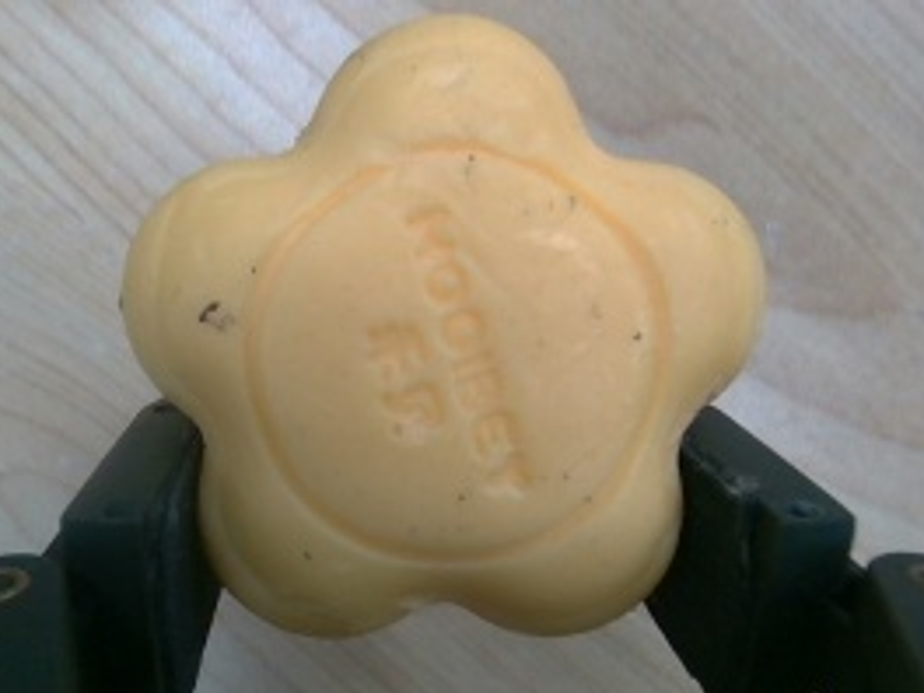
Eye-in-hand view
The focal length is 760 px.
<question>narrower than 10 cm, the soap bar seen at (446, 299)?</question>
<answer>Yes</answer>
